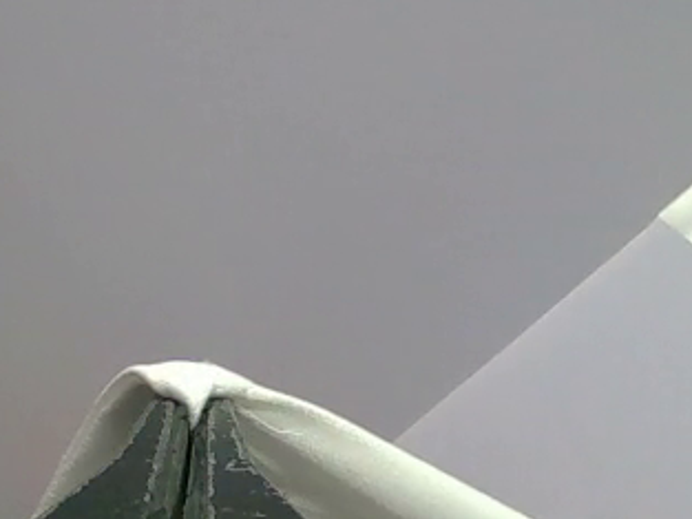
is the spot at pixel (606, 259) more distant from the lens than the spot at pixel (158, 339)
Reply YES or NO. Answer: YES
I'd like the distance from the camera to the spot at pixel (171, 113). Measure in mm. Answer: About 718 millimetres
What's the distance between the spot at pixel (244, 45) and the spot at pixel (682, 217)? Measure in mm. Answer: About 645 millimetres
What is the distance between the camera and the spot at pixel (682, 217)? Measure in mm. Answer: About 1117 millimetres
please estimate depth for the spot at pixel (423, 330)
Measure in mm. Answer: About 1039 millimetres
